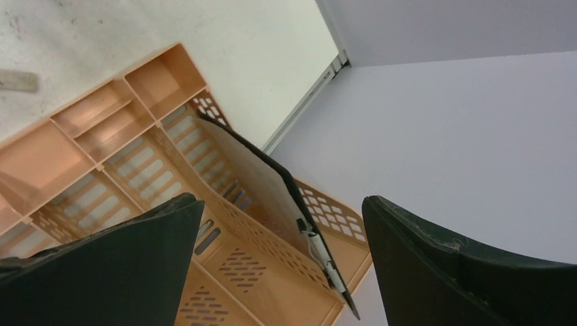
what's the side-to-side gap from the fingers to the rack at pixel (87, 157) Answer: 22.4 cm left.
How much farther forward along the tool axis is the rack at pixel (87, 157) than the fingertips? Answer: 13.8 cm.
